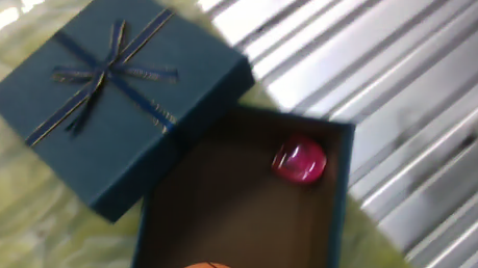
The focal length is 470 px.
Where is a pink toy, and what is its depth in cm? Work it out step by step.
Position in the image: (299, 161)
Opposite edges: (279, 150), (322, 171)
Apparent size = sqrt((322 - 279)^2 + (171 - 150)^2) = 48 px
True size ≈ 4.0 cm
Depth = focal length * true size / apparent size = 470 * 4.0 / 48 = 39.2 cm
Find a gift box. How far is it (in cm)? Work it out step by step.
Position in the image: (111, 100)
Opposite edges: (47, 163), (190, 23)
Apparent size = sqrt((190 - 47)^2 + (163 - 23)^2) = 200 px
True size ≈ 14.2 cm
Depth = focal length * true size / apparent size = 470 * 14.2 / 200 = 33.4 cm
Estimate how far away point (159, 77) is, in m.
0.328
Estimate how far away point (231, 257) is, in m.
0.396
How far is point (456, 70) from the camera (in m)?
0.434
